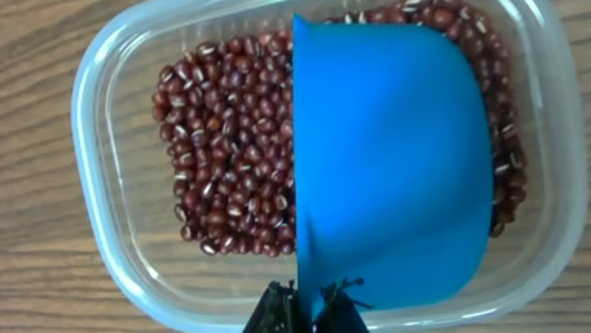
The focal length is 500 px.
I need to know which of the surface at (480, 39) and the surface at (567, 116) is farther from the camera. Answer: The surface at (480, 39), it's more distant.
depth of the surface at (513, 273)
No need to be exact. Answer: Maybe 14 cm.
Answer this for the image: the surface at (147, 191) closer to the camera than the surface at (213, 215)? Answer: No.
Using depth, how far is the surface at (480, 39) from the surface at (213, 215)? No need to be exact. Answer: They're about 12 cm apart.
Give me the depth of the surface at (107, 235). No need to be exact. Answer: It's roughly 18 cm from the lens.
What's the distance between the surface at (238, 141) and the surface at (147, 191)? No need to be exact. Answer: Approximately 8 cm.
